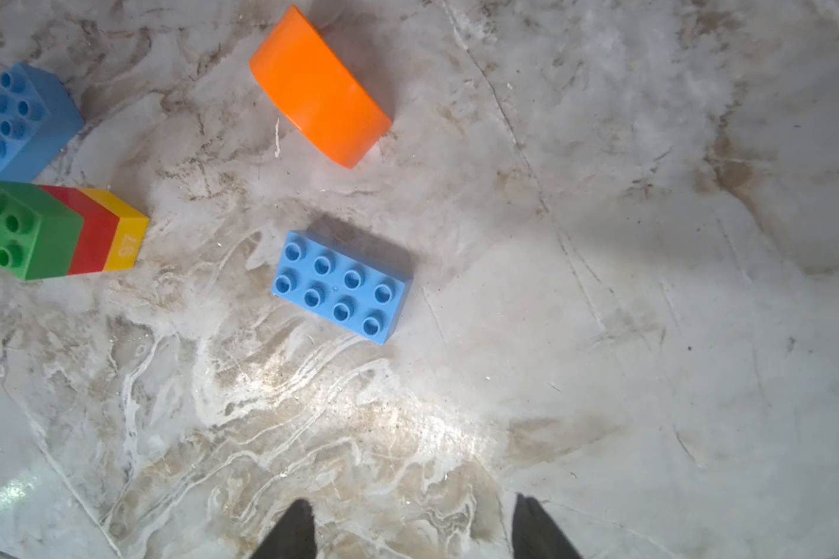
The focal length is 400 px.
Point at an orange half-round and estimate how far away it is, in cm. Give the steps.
Pixel: (313, 91)
Opposite edges: (286, 116), (345, 67)
Size in pixels = sqrt((345 - 286)**2 + (116 - 67)**2) = 77 px
Real size ~ 3.1 cm
Distance from the camera = focal length * real size / size in pixels = 400 * 3.1 / 77 = 16.1 cm
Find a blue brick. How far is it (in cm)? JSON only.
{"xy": [10, 137], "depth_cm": 21.3}
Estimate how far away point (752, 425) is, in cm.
18.7
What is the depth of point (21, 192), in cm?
18.2
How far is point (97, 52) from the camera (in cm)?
22.2
